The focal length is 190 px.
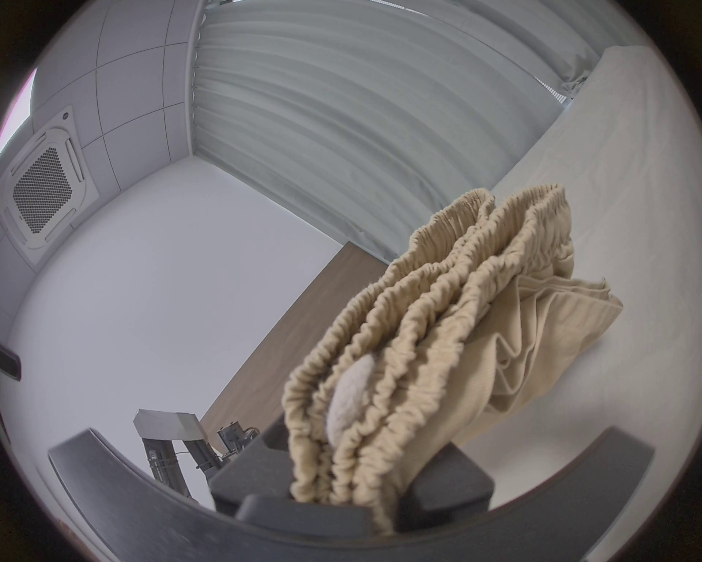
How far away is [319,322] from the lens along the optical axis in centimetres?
104.2

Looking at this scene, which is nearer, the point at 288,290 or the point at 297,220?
the point at 288,290

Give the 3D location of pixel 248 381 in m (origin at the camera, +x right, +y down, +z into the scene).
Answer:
(-0.485, 0.469, 0.769)

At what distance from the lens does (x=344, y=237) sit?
141.8cm

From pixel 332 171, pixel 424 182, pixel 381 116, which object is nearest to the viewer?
pixel 381 116

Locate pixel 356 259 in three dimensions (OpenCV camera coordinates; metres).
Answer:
(0.045, -0.160, 1.367)

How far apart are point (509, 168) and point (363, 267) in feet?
3.484

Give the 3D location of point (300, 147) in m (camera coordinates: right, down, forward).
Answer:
(-0.331, -0.891, 1.079)

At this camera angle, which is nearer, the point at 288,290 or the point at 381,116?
the point at 381,116

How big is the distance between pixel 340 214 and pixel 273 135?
75.7cm

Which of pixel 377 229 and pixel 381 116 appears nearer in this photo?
pixel 381 116

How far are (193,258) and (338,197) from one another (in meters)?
1.057

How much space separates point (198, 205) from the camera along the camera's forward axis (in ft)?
3.986

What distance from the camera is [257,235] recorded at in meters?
1.271

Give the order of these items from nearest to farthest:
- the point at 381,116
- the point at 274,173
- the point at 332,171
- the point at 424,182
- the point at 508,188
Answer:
the point at 508,188
the point at 381,116
the point at 424,182
the point at 332,171
the point at 274,173

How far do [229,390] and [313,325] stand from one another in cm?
54.4

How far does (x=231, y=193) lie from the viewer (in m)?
1.386

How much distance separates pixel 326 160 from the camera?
1.083 metres

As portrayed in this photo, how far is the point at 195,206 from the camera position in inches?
47.25

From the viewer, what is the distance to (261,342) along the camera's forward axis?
88.9cm

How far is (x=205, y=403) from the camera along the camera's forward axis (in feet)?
2.151

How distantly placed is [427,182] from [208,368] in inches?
59.79

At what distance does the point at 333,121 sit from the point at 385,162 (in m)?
0.394
